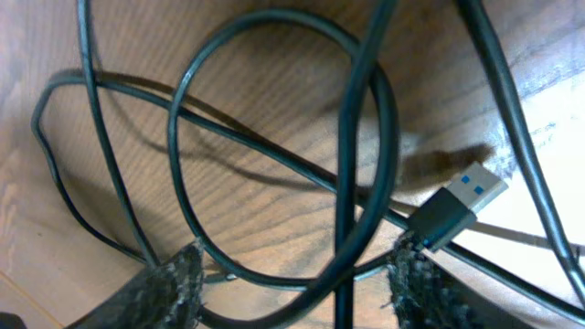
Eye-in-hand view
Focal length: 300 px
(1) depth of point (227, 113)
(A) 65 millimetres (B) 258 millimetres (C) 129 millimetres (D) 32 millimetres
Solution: (C) 129 millimetres
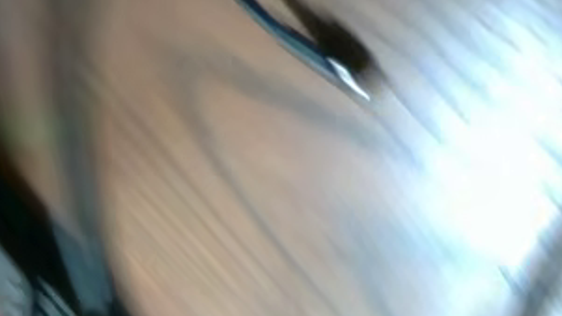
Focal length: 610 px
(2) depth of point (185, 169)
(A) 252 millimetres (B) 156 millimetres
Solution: (A) 252 millimetres
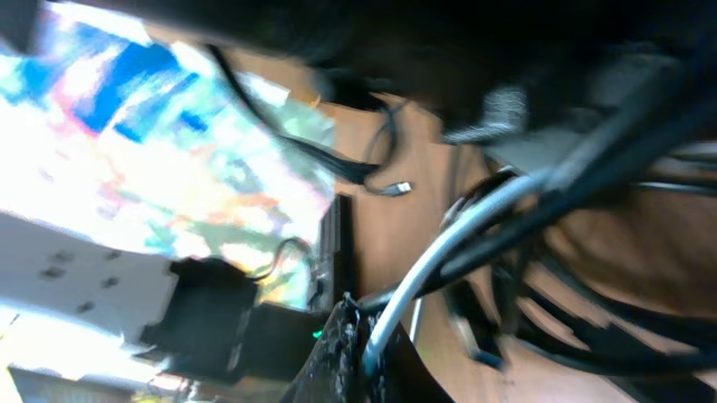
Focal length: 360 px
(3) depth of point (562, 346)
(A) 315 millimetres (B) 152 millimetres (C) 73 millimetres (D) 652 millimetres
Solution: (B) 152 millimetres
